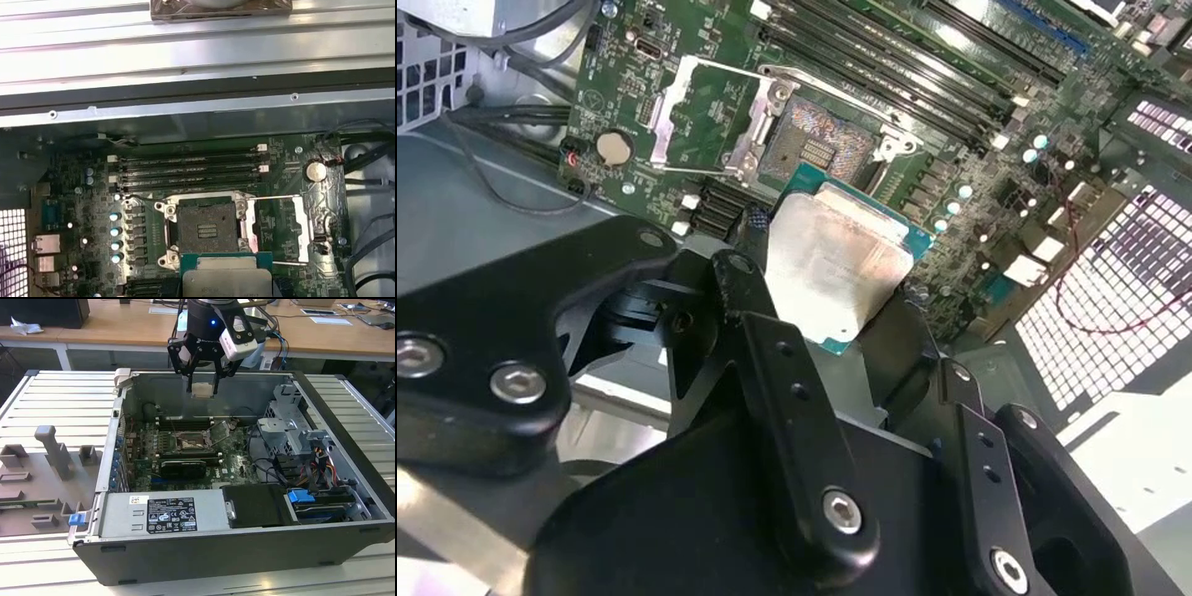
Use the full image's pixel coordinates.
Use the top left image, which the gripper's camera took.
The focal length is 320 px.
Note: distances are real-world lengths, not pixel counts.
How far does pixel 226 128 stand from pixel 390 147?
0.178 meters

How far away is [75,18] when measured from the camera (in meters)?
0.379

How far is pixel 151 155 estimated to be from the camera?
33.0cm

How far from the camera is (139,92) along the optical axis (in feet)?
0.609

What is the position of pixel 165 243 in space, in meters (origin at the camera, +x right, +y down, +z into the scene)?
(-0.032, 0.095, 0.318)

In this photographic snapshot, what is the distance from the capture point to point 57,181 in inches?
13.04

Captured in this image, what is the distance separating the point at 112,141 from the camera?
1.028 feet

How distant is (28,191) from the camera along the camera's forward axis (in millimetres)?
296

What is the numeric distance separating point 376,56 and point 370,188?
146 millimetres

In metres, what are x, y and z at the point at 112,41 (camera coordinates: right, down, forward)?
(-0.096, -0.121, 0.375)

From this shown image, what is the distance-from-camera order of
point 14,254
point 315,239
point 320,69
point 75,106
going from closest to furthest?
point 75,106
point 14,254
point 315,239
point 320,69

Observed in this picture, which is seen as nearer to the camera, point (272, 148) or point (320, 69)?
point (272, 148)

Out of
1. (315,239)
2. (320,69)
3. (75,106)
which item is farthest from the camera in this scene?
(320,69)

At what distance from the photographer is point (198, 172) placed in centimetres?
32.6

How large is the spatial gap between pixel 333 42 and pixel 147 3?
0.215 meters

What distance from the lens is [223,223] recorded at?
316mm

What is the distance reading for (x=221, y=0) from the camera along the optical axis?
35.2 centimetres

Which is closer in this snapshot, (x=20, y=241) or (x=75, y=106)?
(x=75, y=106)

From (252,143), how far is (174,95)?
6.28 inches

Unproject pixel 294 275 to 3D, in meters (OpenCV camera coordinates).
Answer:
(0.097, 0.126, 0.310)

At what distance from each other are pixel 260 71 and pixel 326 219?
0.569 ft

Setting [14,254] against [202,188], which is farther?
[202,188]

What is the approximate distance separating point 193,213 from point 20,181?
15.5 centimetres
